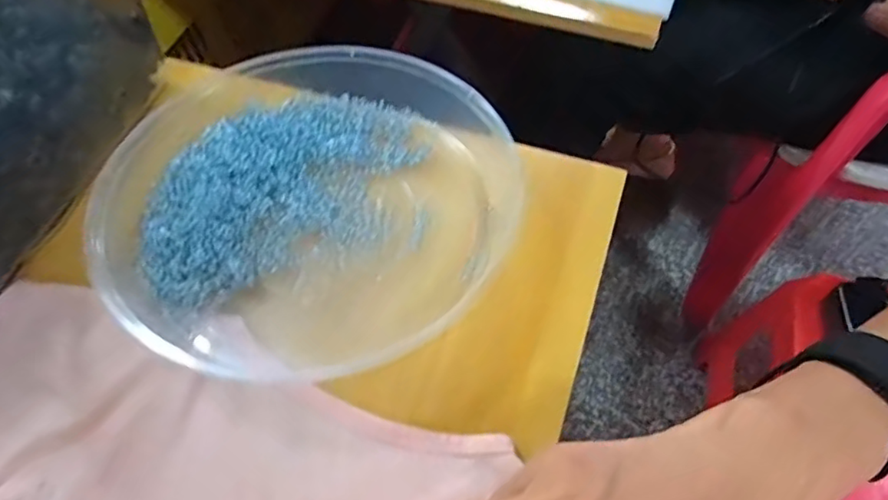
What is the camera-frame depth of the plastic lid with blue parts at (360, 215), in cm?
36.0
